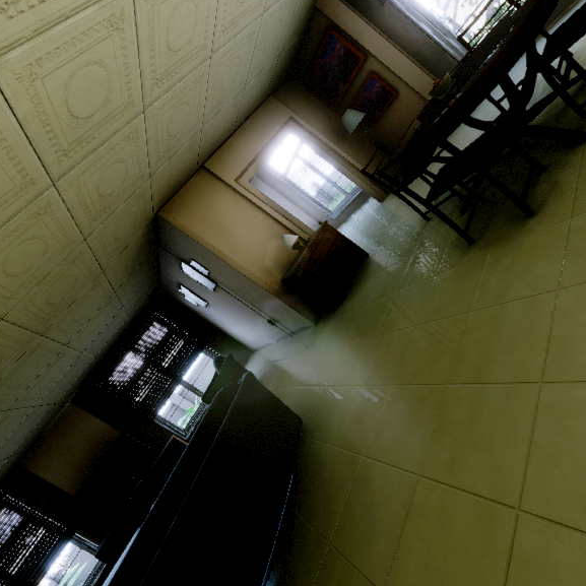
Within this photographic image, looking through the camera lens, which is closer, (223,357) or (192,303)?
(223,357)

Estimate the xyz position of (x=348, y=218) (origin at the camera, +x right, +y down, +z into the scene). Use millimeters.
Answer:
(1430, -1912, 8345)

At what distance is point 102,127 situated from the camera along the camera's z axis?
2434 mm

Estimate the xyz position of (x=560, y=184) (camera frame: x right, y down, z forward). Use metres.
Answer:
(1.66, -0.68, 2.04)

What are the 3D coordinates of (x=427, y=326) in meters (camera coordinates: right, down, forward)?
(0.96, 0.24, 2.35)

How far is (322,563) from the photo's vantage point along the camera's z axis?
1.83m

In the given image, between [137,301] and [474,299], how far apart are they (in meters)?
6.32

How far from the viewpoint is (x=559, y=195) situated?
1985 millimetres

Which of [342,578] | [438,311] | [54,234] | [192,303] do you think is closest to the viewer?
[342,578]

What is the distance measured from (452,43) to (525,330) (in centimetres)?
485

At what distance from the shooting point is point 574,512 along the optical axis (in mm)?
1042

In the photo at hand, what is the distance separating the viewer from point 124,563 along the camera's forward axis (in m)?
1.84

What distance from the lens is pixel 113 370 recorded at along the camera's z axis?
286 inches

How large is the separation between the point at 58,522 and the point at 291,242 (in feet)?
23.0

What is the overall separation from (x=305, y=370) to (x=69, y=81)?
3452 millimetres

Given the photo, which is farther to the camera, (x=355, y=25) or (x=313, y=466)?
(x=355, y=25)

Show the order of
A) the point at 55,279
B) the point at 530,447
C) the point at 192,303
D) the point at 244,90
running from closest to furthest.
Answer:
the point at 530,447 → the point at 55,279 → the point at 244,90 → the point at 192,303

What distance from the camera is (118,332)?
6872 millimetres

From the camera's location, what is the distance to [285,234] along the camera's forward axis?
512 cm

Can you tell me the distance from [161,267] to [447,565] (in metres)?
6.31

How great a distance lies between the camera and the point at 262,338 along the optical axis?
22.9 ft

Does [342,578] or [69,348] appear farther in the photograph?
[69,348]

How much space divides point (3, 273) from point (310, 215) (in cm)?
746
